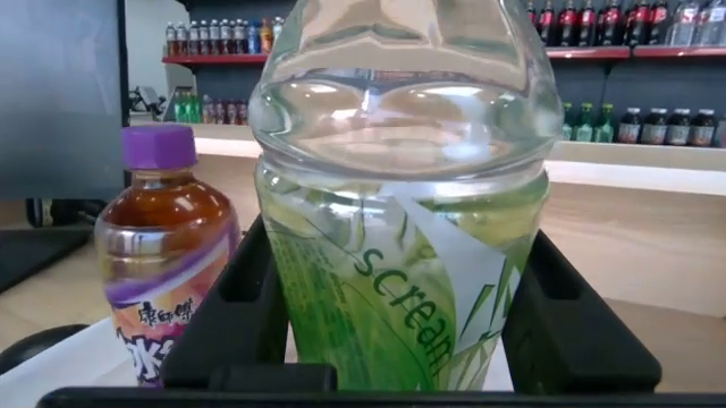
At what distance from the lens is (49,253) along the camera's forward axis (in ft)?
1.669

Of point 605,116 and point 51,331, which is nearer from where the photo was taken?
point 51,331

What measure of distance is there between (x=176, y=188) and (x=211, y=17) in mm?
2221

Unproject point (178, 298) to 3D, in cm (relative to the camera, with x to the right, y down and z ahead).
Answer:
(-8.2, 4.2, 16.3)

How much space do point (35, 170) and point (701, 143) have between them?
1992mm

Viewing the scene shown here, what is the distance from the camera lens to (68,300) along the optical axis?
42.6 centimetres

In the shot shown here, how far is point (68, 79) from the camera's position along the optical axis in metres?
0.428

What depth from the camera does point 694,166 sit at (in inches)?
12.04

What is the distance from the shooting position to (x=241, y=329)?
2.88 inches

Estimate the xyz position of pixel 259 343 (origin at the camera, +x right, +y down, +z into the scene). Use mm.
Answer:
(-20, 27, 71)

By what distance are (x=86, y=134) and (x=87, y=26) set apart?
0.123 metres

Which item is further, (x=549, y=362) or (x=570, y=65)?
(x=570, y=65)

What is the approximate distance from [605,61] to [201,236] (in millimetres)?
1884

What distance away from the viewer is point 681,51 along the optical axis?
138.1 cm

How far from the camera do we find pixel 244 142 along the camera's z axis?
1.353 feet

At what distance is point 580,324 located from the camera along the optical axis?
0.246 feet

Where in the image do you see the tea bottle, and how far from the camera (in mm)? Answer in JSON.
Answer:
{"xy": [159, 261], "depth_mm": 158}
